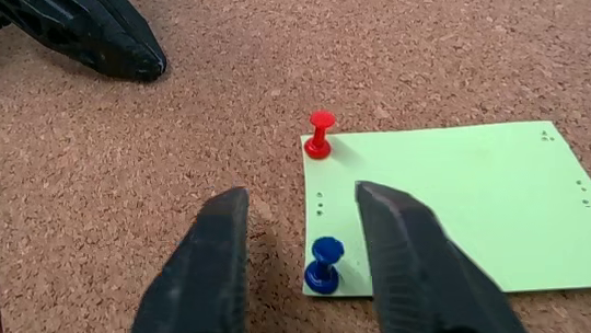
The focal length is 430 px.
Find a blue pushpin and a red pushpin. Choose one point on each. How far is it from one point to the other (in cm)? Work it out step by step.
Blue pushpin: at (324, 264), depth ~ 8.7 cm
Red pushpin: at (319, 134), depth ~ 12.1 cm
Difference in the image plane ~ 2.8 cm
Depth difference = 12.1 - 8.7 = 3.4 cm
Straight-line distance = sqrt(difference in the image plane**2 + depth difference**2) = sqrt(2.8**2 + 3.4**2) = 4.4 cm
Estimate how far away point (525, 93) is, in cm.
13.2
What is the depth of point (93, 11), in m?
0.148
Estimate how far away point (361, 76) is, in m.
0.146
